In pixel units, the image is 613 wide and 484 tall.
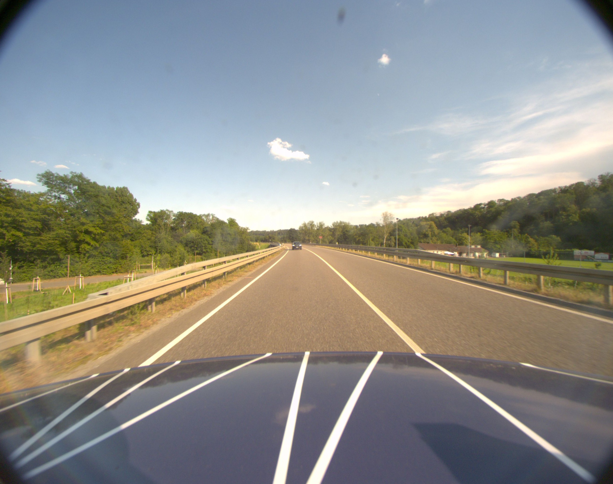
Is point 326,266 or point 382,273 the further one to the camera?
point 326,266

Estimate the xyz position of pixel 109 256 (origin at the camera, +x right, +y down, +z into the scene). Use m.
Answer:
(-39.58, 2.49, 43.07)

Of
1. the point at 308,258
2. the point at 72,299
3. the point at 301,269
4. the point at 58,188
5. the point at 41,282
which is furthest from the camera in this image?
the point at 58,188

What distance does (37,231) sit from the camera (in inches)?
1396

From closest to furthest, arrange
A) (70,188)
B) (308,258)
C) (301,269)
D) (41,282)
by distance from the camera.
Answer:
(301,269), (308,258), (41,282), (70,188)

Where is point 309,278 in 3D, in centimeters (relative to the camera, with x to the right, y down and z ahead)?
(6, 148, 933)

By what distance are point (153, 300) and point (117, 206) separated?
5671 centimetres

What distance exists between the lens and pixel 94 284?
30.9m

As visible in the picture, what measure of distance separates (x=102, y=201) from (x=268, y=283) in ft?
169

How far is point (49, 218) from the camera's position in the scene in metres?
37.2

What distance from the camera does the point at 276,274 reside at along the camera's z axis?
11.0m

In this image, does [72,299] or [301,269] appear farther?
[72,299]

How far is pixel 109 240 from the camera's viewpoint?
43386mm

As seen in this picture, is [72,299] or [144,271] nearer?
[72,299]

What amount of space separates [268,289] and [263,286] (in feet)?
1.93

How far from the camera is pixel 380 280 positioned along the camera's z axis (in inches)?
334

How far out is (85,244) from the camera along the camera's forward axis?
38.7 meters

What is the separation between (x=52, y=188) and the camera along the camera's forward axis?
3890 cm

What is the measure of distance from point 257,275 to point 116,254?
158ft

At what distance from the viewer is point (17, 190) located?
33962 millimetres

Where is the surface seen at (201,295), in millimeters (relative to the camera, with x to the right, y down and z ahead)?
(-3433, 1644, 6952)

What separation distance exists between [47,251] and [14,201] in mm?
8410

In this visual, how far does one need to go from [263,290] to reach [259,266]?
25.3 ft
